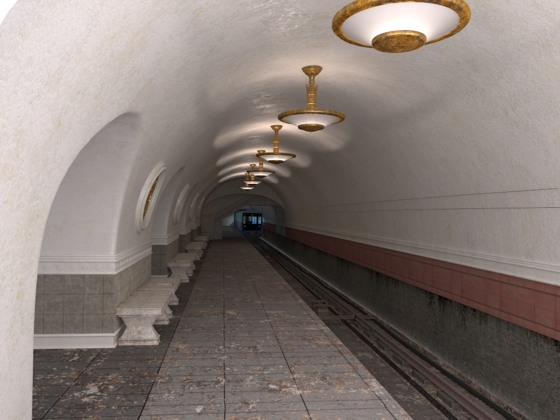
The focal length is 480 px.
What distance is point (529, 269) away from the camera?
6588 millimetres

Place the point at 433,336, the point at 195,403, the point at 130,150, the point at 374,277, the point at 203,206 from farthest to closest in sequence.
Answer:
the point at 203,206
the point at 374,277
the point at 433,336
the point at 130,150
the point at 195,403

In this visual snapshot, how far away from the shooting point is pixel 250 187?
26.2m

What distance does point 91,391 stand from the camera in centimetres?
486

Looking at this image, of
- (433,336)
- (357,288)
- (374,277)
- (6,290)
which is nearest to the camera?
(6,290)

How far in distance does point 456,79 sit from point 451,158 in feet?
6.69

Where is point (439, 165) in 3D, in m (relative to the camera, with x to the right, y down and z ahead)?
(2.78, -0.78, 8.44)

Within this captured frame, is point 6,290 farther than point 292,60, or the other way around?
point 292,60

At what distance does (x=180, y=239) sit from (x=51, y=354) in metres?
12.3

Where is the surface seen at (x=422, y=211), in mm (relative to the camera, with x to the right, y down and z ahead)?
(2922, 28, 9947)

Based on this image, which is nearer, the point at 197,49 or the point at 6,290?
the point at 6,290

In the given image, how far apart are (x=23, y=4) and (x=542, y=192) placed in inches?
235

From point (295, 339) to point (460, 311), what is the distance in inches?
137

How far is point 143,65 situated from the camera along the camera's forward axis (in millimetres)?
4207

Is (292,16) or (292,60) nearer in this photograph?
(292,16)

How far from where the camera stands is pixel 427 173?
29.6 feet

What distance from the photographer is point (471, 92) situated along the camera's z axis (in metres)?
6.17

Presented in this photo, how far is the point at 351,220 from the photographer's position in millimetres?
15625

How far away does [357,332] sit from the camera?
12.0m

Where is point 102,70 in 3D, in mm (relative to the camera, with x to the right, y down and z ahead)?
(-1302, -1025, 3557)

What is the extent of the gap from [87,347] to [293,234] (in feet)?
73.4

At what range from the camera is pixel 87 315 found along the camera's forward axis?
641 cm

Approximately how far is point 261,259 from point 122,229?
12.5m
